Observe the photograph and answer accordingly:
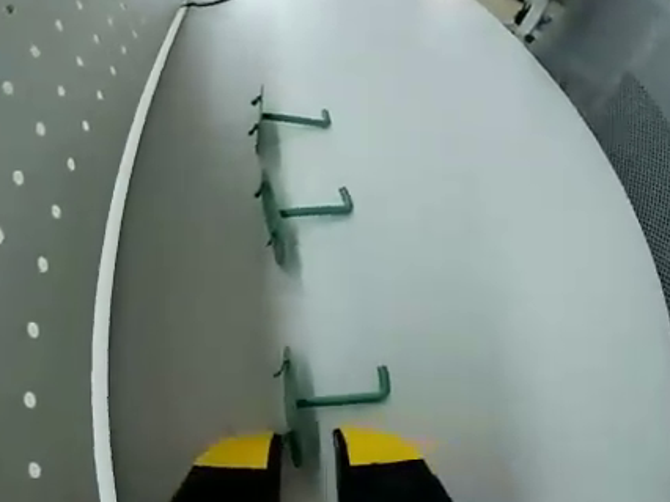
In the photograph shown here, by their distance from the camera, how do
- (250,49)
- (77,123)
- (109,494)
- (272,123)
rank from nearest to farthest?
(109,494), (77,123), (272,123), (250,49)

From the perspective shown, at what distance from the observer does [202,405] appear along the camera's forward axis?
0.390 ft

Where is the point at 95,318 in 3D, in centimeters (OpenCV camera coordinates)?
(-11.2, 3.0, 12.4)

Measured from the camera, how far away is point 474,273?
5.92 inches

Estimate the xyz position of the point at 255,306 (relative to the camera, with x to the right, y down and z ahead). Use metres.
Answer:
(-0.034, 0.024, 0.139)

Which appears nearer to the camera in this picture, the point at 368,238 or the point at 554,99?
the point at 368,238

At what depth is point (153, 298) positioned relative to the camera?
0.14 m

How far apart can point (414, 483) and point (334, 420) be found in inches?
2.07

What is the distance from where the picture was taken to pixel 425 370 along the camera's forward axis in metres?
0.13

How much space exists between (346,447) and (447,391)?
0.189 ft

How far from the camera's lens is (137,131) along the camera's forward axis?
0.591 feet

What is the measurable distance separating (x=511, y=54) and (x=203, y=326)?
34.8cm

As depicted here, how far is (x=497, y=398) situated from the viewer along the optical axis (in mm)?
125

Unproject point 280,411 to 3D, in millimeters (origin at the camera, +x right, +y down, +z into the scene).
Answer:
(-21, 64, 121)

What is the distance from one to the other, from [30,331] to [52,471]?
0.05 metres

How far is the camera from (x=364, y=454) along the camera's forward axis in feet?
0.28

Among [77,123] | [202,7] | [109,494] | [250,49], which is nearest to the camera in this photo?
[109,494]

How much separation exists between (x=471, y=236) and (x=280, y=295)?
0.10 metres

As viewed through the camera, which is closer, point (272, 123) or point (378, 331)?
point (378, 331)

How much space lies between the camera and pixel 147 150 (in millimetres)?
177

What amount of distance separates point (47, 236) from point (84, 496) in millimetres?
108

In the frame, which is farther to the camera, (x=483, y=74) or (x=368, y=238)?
(x=483, y=74)

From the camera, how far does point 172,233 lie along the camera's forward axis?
15.2 cm
